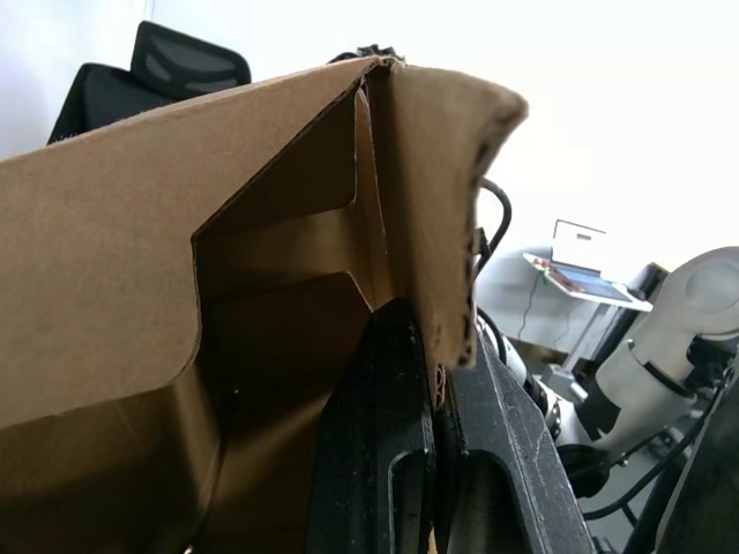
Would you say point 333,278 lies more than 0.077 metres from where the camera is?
yes
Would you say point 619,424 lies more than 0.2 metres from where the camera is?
yes
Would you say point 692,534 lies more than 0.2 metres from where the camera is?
yes
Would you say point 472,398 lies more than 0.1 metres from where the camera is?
no
